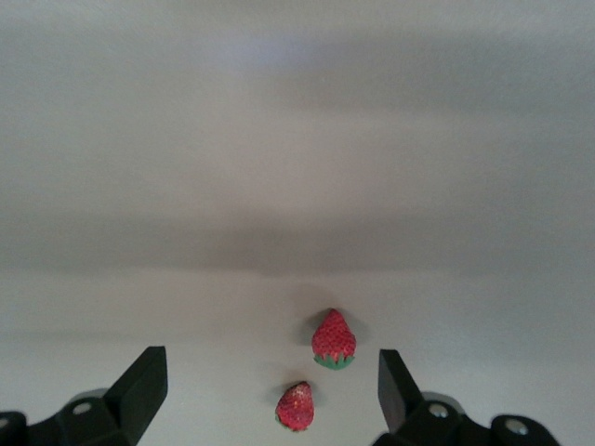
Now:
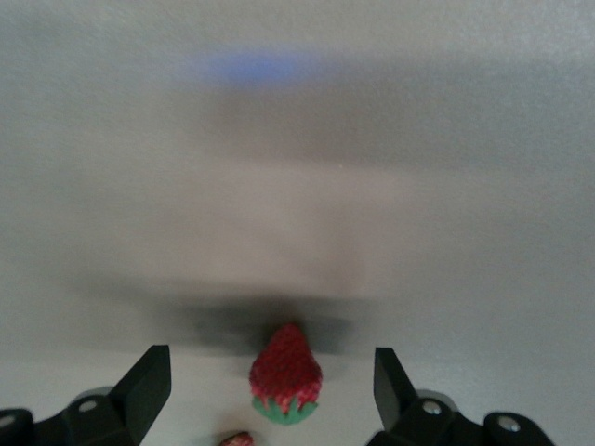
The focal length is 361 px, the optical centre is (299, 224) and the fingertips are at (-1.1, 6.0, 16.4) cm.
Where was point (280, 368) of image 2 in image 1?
[332, 337]
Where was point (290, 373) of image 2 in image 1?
[337, 340]
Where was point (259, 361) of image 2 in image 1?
[318, 334]
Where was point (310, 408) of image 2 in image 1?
[350, 359]
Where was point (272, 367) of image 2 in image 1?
[327, 336]
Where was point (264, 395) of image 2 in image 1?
[322, 352]
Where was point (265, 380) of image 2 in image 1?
[322, 344]
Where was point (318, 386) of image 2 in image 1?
[354, 347]
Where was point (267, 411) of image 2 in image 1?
[324, 362]
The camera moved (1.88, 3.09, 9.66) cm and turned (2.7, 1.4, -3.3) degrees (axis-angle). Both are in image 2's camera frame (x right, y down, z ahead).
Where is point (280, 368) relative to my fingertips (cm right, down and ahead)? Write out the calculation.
Same point in image 1: (332, 337)
Lens distortion: small
Corrected for the turn = (332, 337) rotated by (-2.7, -1.4, 3.3) degrees = (316, 357)
Disparity in x = 316 − 280 = 36 px
Pixels from centre = 316 − 299 = 17 px
Depth = (focal length × move right − pixels from centre × move ahead) / disparity = (361 × 1.88 − 17 × 9.66) / 36 = (678.68 − 164.22) / 36 = 514.46 / 36 = 14.3 cm
Right of the camera = (x − centre x) × depth / focal length = (280 − 299) × 14.3 / 361 = -0.8 cm
Down from the camera = (y − centre y) × depth / focal length = (368 − 224) × 14.3 / 361 = 5.7 cm
Offset = (right, down, depth) − fingertips = (-0.8, 5.7, 14.3) − (-1.1, 6.0, 16.4) = (0.3, -0.3, -2.1) cm
Between the fingers? yes
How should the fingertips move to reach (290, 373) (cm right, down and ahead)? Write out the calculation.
Same point in image 1: (337, 340)
Lens distortion: small
Corrected for the turn = (337, 340) rotated by (-2.7, -1.4, 3.3) degrees = (321, 361)
Disparity in x = 321 − 290 = 31 px
Pixels from centre = 321 − 299 = 22 px
Depth = (focal length × move right − pixels from centre × move ahead) / disparity = (361 × 1.88 − 22 × 9.66) / 31 = (678.68 − 212.52) / 31 = 466.16 / 31 = 15.0 cm
Right of the camera = (x − centre x) × depth / focal length = (290 − 299) × 15.0 / 361 = -0.4 cm
Down from the camera = (y − centre y) × depth / focal length = (373 − 224) × 15.0 / 361 = 6.2 cm
Offset = (right, down, depth) − fingertips = (-0.4, 6.2, 15.0) − (-1.1, 6.0, 16.4) = (0.7, 0.2, -1.4) cm
Between the fingers? yes
